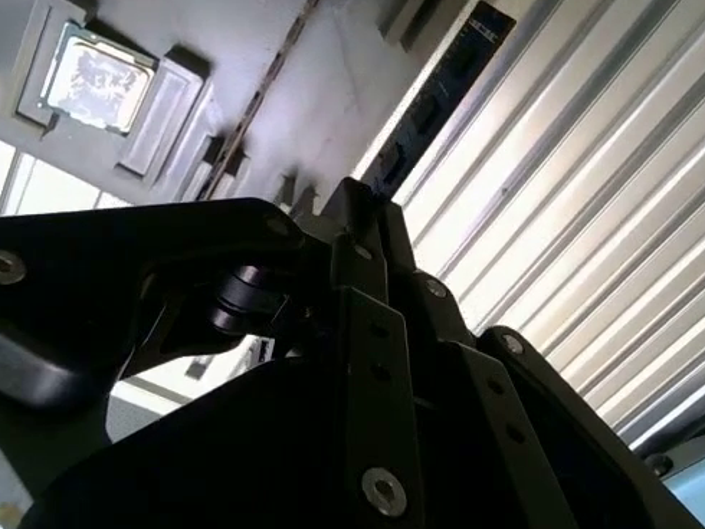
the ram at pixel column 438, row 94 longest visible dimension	5.4 cm
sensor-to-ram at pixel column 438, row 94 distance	13.8 cm
